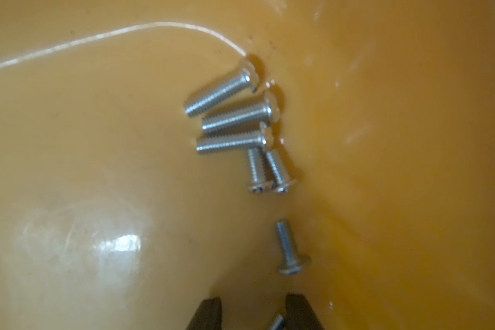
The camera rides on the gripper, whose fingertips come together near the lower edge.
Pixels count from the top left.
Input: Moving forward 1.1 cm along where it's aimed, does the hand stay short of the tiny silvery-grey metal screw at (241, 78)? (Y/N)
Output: Y
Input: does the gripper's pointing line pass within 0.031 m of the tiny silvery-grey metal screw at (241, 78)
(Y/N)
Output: N
